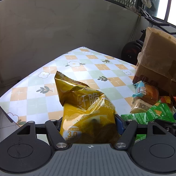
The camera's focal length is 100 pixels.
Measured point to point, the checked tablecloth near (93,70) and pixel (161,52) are 9.4 inches apart.
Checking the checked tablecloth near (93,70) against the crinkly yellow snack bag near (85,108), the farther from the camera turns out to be the checked tablecloth.
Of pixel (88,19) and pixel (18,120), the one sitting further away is pixel (88,19).
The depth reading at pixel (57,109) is 8.2 inches.
